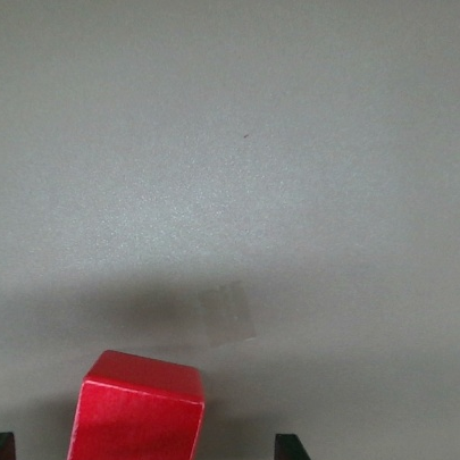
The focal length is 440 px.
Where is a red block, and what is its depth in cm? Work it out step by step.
Pixel: (139, 417)
Opposite edges: (75, 420), (195, 444)
Apparent span = √((195 − 75)² + (444 − 420)²) = 122 px
True span ≈ 4.8 cm
Distance = focal length × true span / apparent span = 440 × 4.8 / 122 = 17.3 cm
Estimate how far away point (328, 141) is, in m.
0.214
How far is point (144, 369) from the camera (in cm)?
19.5
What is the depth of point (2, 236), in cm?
21.2
